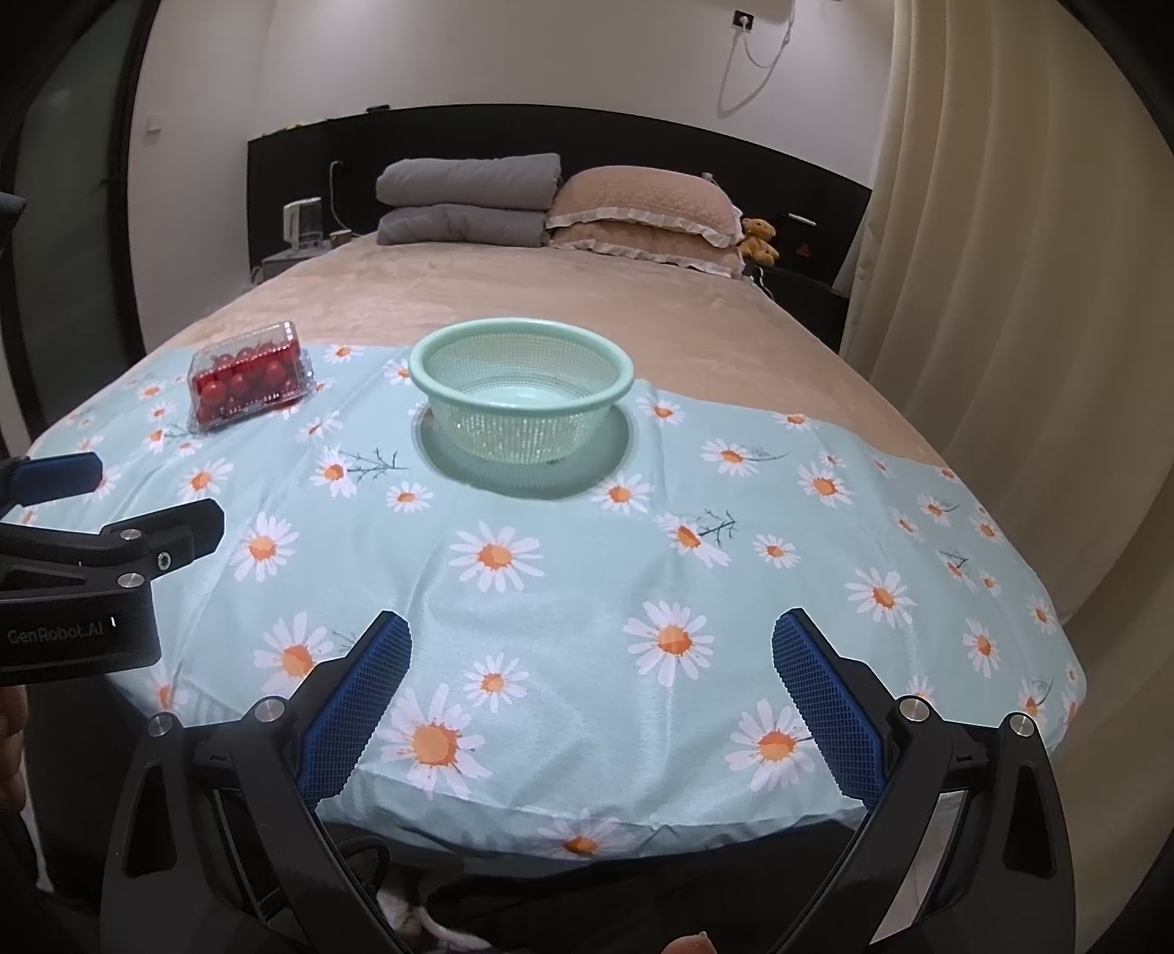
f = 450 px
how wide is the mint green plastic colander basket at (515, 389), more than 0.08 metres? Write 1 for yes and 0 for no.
1
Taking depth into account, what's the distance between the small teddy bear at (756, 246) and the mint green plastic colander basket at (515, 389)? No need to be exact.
1.56 metres
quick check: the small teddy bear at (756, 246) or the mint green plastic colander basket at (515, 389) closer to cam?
The mint green plastic colander basket
